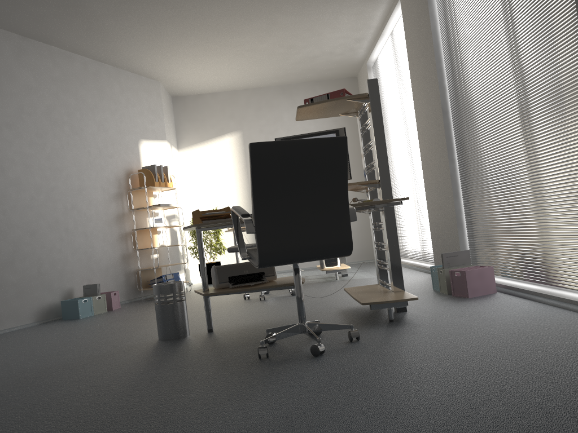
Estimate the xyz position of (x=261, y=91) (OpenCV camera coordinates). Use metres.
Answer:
(-0.44, -2.02, 8.04)

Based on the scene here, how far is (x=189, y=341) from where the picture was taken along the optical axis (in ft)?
10.3

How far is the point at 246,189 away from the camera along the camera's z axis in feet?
26.2

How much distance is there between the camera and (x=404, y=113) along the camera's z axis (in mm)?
5883

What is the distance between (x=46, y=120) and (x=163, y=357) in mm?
3686

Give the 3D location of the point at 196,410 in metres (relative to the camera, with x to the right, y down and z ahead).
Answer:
(-0.34, 0.71, 1.83)

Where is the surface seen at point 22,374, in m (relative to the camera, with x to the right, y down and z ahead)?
(-1.49, 0.88, 2.79)

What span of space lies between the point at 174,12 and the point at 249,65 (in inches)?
77.1

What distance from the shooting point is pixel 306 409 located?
171cm

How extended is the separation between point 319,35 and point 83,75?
9.45ft

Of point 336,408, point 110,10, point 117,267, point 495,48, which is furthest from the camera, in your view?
point 117,267

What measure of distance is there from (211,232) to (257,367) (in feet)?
17.5

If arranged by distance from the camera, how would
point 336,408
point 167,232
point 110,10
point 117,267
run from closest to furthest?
point 336,408, point 110,10, point 117,267, point 167,232

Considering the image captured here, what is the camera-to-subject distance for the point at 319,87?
8.06 meters

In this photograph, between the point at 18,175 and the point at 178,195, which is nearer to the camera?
the point at 18,175

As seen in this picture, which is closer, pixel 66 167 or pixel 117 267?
pixel 66 167

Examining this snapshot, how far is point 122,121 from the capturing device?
642cm

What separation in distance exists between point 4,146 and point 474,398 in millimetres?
4887

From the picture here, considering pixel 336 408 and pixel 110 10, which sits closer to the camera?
pixel 336 408

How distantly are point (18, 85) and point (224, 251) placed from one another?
11.5 ft

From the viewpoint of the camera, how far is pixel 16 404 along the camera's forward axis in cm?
220

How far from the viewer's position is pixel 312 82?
806 centimetres

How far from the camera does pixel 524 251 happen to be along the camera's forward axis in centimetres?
339
